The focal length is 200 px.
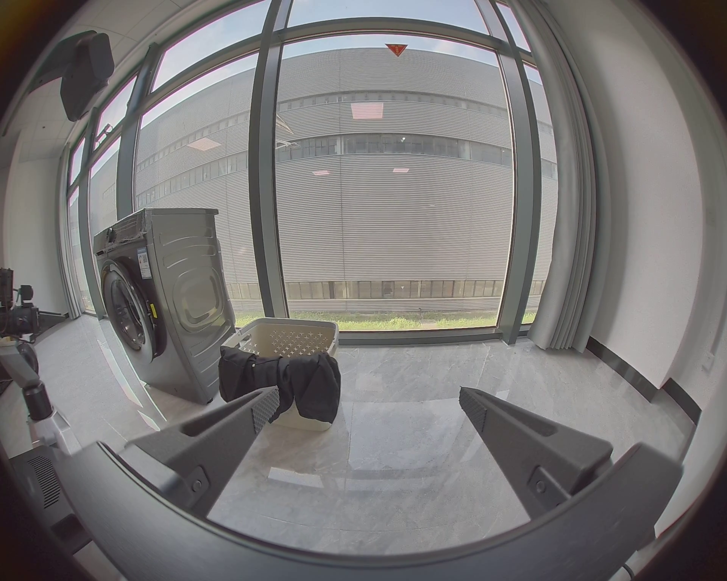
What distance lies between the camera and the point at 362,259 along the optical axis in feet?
3.60

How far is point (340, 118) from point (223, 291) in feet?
3.56

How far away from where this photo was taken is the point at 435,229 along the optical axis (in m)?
1.04

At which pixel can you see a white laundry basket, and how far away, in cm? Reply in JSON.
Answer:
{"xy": [287, 336], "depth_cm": 77.3}

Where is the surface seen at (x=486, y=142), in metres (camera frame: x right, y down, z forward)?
(0.710, -0.856, 0.855)

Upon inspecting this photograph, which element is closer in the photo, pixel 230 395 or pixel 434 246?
pixel 230 395

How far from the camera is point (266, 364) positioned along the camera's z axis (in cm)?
50.3

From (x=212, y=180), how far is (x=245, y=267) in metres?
0.60

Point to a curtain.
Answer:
(565, 227)

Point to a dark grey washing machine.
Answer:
(171, 295)

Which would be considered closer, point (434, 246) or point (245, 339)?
point (245, 339)

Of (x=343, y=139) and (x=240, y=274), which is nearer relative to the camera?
(x=343, y=139)

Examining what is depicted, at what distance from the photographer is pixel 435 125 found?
0.84 meters

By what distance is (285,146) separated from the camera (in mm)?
889

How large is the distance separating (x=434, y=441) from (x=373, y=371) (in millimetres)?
454

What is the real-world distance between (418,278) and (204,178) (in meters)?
1.50

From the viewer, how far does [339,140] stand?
2.900ft

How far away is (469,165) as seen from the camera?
910 mm

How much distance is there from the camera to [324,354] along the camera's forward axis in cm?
51.5

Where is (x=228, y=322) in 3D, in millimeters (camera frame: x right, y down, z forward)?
(-694, 166, 885)
